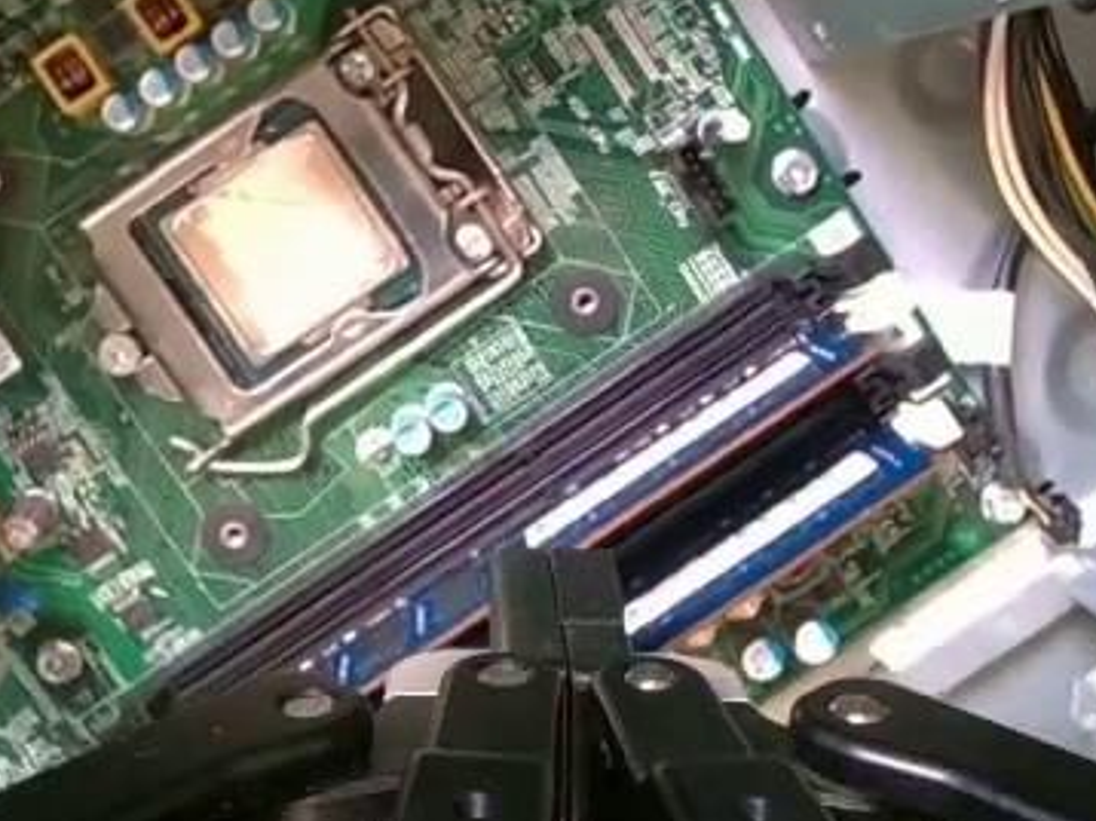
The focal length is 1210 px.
(1) Say right or left: which way should the motherboard near (151,163) move to be centred horizontally in this photo?
Solution: right
(2) For the motherboard near (151,163) to reach the location of the processor socket near (307,246), what distances along the camera's left/right, up/down and forward/back are needed?
Solution: right 0.027 meters / down 0.014 meters / forward 0.000 meters
(3) Is the processor socket narrow enough to go between the gripper's fingers at their full opening of 0.03 meters? (yes/no)
Solution: no
